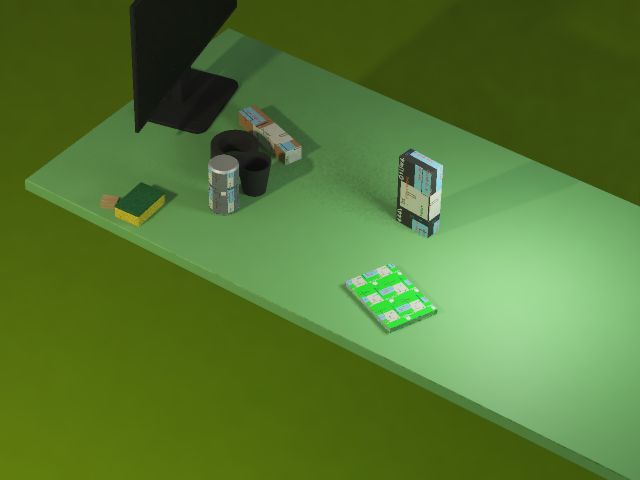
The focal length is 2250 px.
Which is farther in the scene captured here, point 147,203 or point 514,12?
point 514,12

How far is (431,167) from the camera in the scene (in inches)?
186.84

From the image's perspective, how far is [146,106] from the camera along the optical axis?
16.265 ft

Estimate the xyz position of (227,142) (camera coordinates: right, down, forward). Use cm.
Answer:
(-20.7, -21.9, 504.8)

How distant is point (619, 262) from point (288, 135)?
80.6 cm

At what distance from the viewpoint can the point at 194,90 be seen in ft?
17.15

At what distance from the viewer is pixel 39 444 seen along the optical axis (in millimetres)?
5335

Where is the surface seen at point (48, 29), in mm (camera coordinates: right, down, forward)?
(-802, -622, 6650)

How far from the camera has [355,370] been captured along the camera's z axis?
5548mm

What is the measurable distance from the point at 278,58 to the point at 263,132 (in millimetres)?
342

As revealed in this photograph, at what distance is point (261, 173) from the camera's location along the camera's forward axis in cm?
489.5

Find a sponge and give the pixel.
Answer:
[139, 204]

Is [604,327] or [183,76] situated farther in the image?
[183,76]

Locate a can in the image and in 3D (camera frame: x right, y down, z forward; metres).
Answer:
[223, 184], at (-0.207, -0.119, 4.834)

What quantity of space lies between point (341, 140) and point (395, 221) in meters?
0.31

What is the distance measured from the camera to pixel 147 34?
485.6 cm

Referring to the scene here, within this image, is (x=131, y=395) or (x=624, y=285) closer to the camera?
(x=624, y=285)

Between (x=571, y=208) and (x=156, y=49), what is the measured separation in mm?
973

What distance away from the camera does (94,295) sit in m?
5.75
